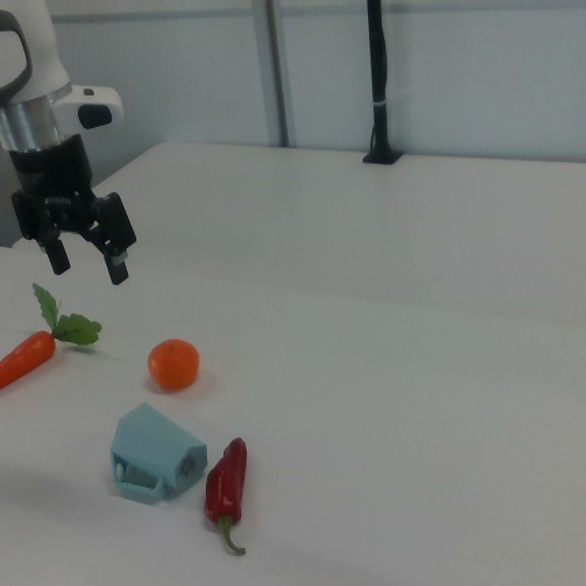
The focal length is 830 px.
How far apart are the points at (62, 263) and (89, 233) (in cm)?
10.1
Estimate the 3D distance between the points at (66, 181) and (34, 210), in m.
0.106
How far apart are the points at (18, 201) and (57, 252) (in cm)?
7.5
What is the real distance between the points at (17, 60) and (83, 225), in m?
0.193
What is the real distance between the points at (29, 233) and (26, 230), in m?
0.004
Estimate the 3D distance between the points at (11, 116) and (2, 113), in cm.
1.0
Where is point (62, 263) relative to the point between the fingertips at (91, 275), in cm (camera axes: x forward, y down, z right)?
1.8, -1.5, -3.9
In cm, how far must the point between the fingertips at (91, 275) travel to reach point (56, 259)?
4.8
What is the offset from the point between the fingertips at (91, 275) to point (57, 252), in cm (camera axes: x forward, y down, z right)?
1.0, -2.7, -4.2
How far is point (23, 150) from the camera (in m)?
0.840
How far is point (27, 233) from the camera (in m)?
0.947
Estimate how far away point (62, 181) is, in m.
0.851
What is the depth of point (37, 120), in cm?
80.9
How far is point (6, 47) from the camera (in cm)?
73.3
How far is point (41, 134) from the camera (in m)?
0.816
